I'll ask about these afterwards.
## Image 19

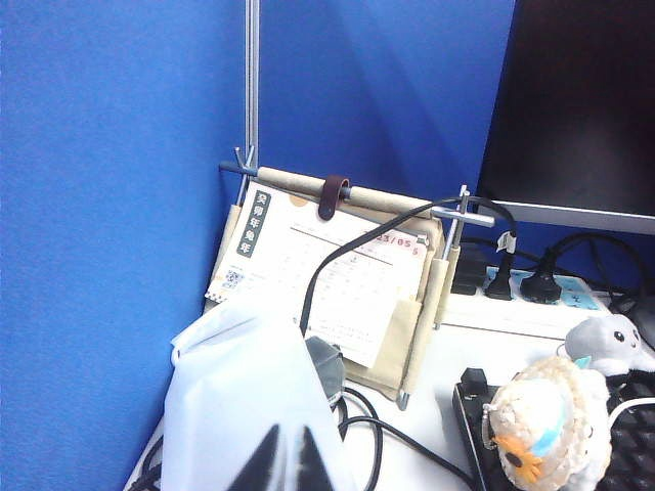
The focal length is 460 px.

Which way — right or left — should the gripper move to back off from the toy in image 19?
Left
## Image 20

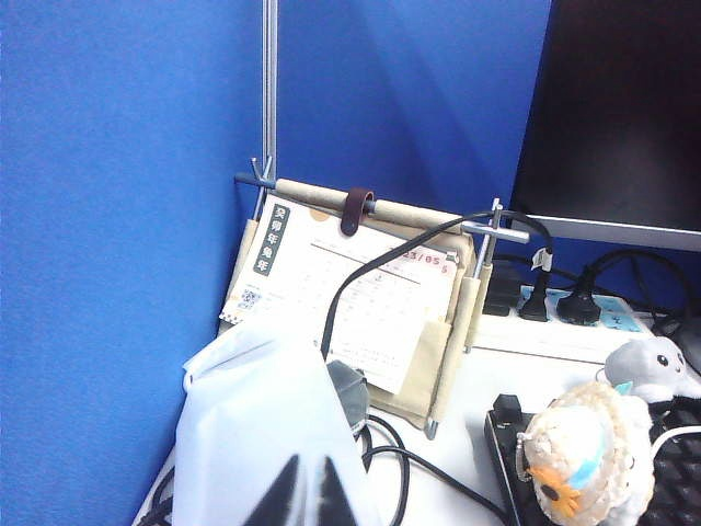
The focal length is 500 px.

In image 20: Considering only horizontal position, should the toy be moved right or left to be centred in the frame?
Left
